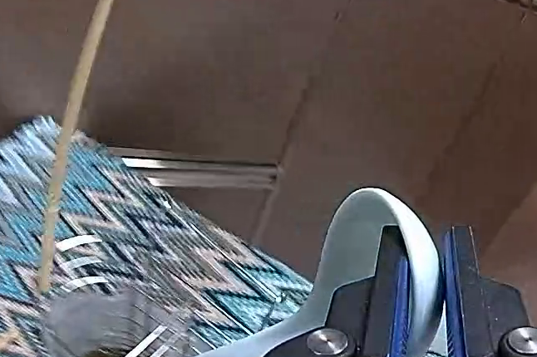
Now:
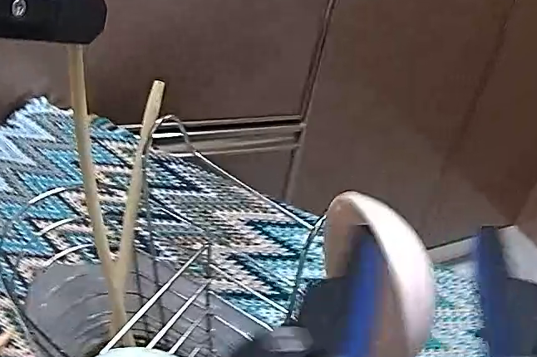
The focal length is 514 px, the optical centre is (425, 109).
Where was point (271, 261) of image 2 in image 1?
[237, 299]
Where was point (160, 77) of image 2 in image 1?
[157, 114]
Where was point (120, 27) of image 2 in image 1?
[126, 67]
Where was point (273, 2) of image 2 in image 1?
[265, 60]
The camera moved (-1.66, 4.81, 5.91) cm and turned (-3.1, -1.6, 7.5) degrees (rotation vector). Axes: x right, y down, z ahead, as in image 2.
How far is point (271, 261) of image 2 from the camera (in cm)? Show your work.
In image 1: (237, 299)
Lens distortion: too large to triangulate
Depth ≈ 34.5 cm
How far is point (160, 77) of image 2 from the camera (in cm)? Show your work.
In image 1: (157, 114)
Lens distortion: too large to triangulate
Depth ≈ 47.0 cm
